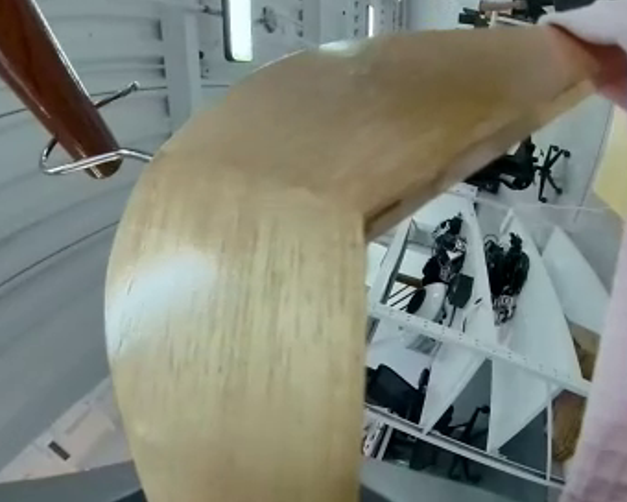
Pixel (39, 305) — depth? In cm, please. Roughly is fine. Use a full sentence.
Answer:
Along the camera's viewing axis, pixel (39, 305) is 99 cm out.
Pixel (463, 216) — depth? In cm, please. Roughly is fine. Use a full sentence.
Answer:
Along the camera's viewing axis, pixel (463, 216) is 215 cm out.
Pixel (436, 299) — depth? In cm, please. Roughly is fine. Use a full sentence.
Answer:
Along the camera's viewing axis, pixel (436, 299) is 147 cm out.
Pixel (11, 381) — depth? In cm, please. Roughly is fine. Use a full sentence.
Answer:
Along the camera's viewing axis, pixel (11, 381) is 76 cm out.
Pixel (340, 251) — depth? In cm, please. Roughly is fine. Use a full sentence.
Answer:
Along the camera's viewing axis, pixel (340, 251) is 4 cm out.
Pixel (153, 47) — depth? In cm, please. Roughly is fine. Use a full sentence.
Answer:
Along the camera's viewing axis, pixel (153, 47) is 132 cm out.
